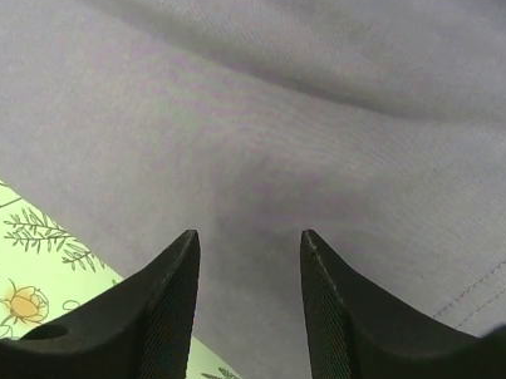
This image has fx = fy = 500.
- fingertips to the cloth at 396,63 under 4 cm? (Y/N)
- N
